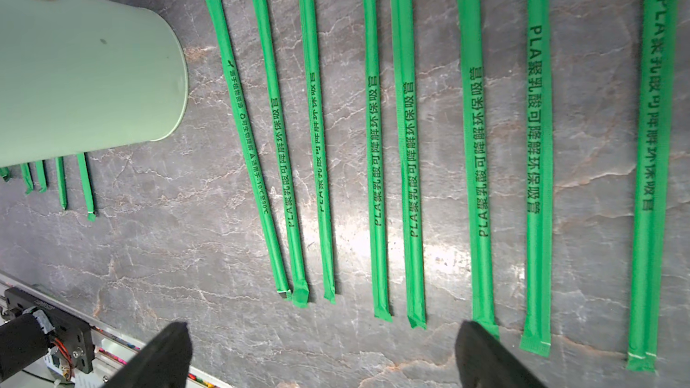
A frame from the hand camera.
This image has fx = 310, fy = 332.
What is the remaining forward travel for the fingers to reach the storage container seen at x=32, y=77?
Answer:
Around 102 mm forward.
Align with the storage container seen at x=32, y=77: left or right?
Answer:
Left, as far as I can tell.
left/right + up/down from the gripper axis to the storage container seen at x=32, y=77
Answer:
It's 153 mm left and 53 mm up.
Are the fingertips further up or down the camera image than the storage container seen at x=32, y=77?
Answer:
In the camera image, the fingertips appear further down.
